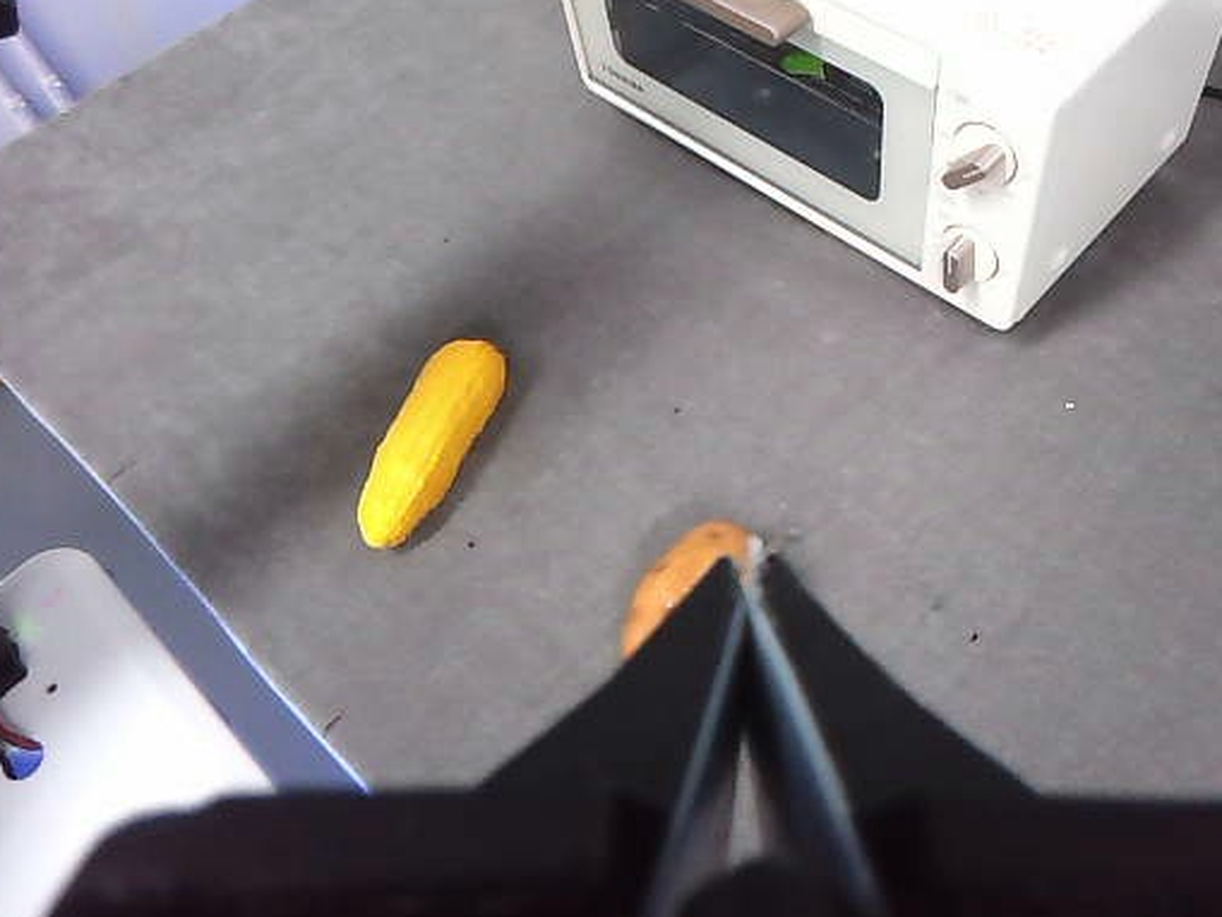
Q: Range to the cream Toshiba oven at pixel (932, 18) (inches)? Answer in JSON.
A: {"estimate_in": 21}
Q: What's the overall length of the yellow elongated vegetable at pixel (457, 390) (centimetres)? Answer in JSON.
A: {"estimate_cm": 13}
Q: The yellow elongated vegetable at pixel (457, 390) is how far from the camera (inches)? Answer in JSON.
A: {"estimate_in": 24}
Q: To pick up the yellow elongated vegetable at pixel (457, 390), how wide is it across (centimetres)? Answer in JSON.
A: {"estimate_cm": 4}
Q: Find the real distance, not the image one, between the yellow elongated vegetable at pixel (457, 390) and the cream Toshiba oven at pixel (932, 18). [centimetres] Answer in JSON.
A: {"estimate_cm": 33}
